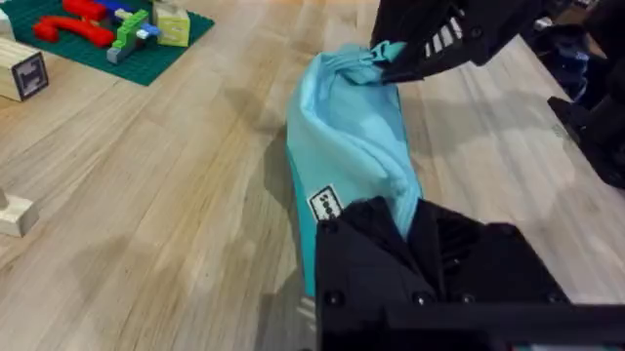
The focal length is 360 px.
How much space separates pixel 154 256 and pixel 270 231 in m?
0.074

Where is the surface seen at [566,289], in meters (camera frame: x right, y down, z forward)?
(0.213, 0.091, 0.295)

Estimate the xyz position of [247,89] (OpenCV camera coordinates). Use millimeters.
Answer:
(-62, -90, 356)

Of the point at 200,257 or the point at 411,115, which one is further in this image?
the point at 411,115

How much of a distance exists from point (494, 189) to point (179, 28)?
1.164 ft

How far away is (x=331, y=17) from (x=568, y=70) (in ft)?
4.367

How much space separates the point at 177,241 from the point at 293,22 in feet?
1.265

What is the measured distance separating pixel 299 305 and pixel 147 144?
0.534 feet

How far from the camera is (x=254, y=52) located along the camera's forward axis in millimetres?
411

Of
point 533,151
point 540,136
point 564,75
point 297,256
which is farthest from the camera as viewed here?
point 564,75

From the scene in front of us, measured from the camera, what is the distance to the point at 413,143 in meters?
0.377

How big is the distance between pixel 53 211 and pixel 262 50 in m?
0.286

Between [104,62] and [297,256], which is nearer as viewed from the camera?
[297,256]

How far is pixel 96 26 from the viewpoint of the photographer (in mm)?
322

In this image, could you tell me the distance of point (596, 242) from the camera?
35.2 cm

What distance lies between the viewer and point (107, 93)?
29.3 cm

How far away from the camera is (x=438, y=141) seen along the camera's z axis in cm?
39.5

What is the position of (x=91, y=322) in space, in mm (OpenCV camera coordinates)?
(-109, 71, 177)

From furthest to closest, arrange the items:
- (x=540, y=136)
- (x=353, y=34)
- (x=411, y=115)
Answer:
(x=353, y=34) > (x=540, y=136) > (x=411, y=115)

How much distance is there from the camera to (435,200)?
0.323 m

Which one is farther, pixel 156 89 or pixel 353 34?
pixel 353 34

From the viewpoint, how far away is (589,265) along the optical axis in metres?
0.324

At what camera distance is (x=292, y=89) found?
1.250 feet
